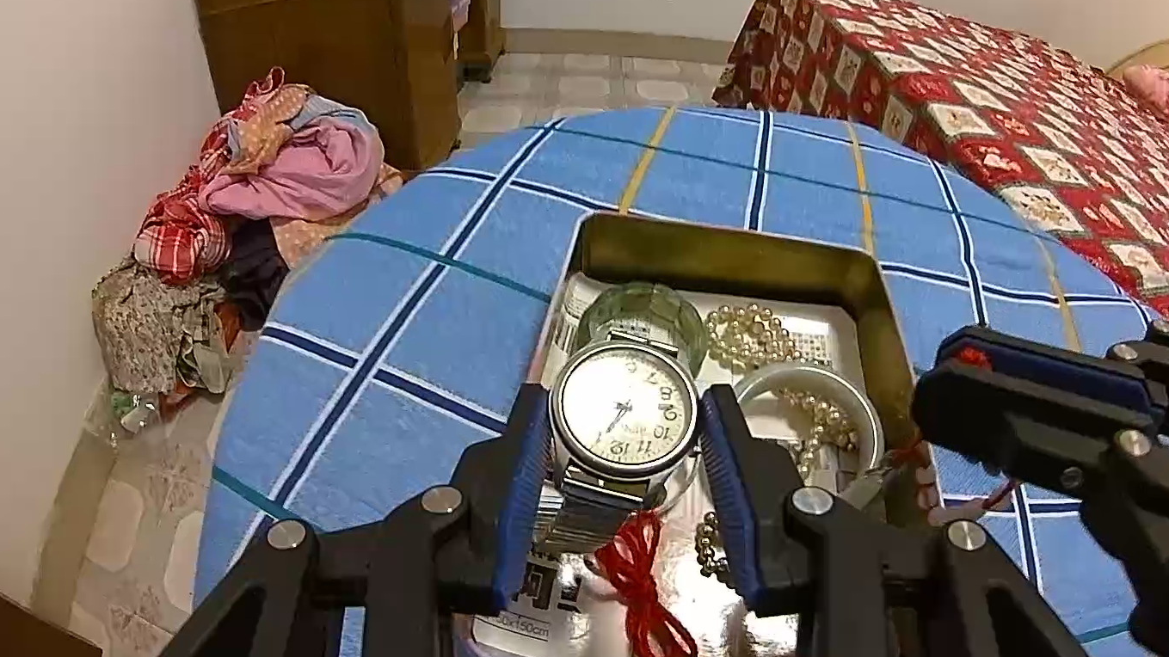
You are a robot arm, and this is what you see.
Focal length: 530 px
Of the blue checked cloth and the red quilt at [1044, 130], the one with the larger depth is the red quilt.
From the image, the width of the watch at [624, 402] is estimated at 2.9 cm.
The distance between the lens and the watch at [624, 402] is 11.7 cm.
